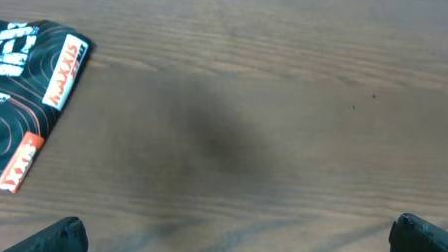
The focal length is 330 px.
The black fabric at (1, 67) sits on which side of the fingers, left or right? left
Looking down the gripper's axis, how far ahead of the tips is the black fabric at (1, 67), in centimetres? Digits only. 25.5
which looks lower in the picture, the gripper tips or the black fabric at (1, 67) the gripper tips
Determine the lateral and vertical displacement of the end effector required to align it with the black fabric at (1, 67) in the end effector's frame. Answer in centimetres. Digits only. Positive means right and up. [-25.1, -2.9]
